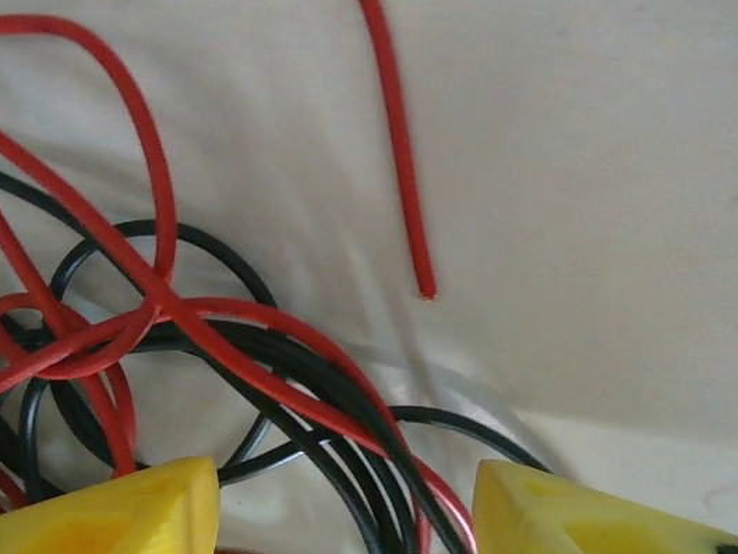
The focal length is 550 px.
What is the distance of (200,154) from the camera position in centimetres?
10.2

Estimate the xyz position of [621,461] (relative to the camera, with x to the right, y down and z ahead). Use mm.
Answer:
(50, 36, 109)

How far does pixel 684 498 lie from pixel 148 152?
0.122 m

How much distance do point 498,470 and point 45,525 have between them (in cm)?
6.4

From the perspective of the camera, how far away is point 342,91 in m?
0.095

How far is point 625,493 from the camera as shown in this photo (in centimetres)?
11.1

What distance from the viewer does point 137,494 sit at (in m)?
0.074

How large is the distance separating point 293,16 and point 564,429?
91 mm

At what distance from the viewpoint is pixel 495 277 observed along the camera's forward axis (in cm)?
10.1

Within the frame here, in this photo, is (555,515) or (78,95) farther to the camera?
(78,95)

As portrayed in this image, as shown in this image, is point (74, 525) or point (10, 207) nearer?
point (74, 525)

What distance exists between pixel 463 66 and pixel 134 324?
0.072m

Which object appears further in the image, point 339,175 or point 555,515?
point 339,175

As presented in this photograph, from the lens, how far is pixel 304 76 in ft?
0.311

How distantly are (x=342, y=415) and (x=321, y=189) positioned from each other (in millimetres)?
42

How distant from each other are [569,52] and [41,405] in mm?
135

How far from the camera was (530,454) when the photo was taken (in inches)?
4.39

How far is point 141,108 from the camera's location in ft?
0.317

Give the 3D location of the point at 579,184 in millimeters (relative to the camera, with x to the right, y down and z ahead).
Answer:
(35, -15, 94)

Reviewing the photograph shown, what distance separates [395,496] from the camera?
0.112m

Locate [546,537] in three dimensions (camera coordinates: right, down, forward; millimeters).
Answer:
(21, 31, 66)
